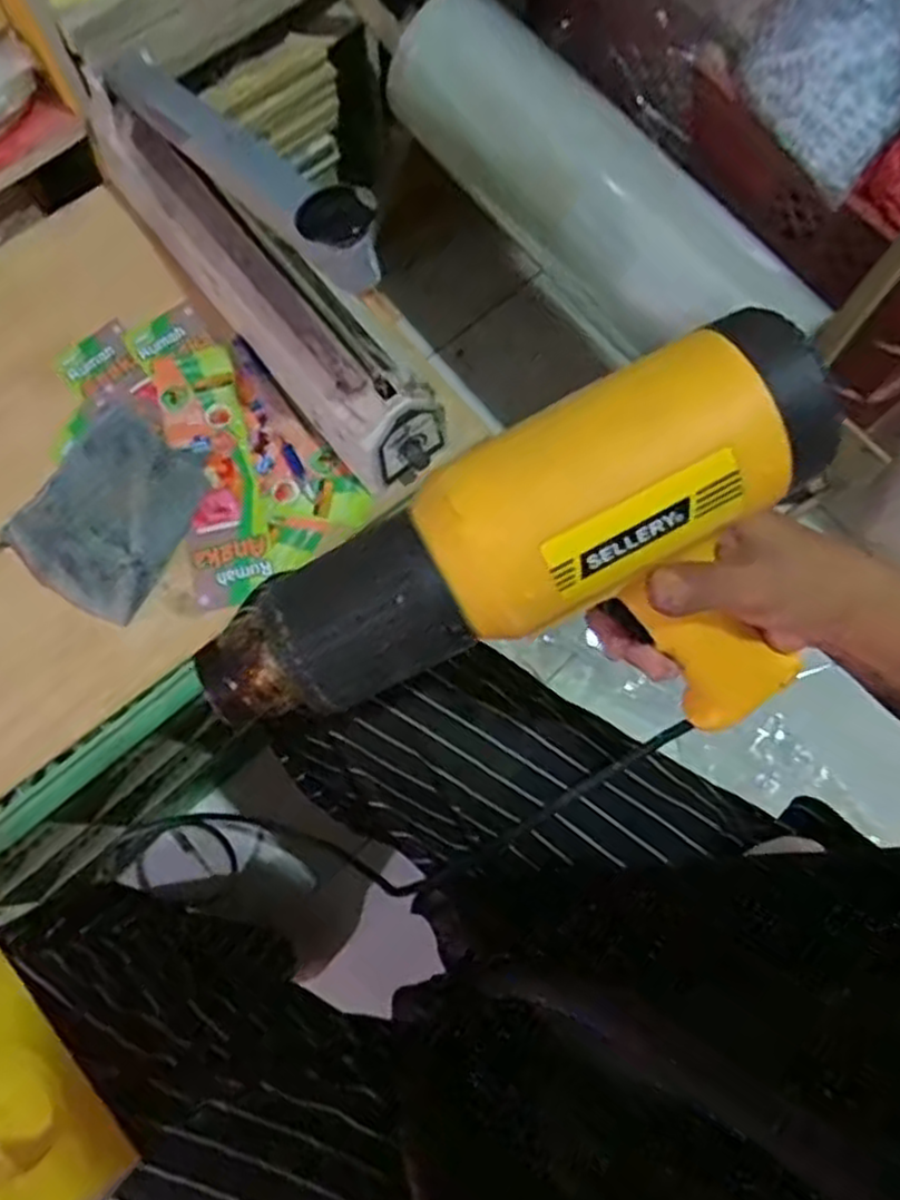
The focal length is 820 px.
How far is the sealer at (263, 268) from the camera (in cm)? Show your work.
Opposite edges: (101, 97), (424, 469)
Real size ≈ 35.0 cm
Size in the image = √((424 − 101)² + (469 − 97)²) = 493 px
Depth = focal length × real size / size in the image = 820 × 35.0 / 493 = 58.2 cm
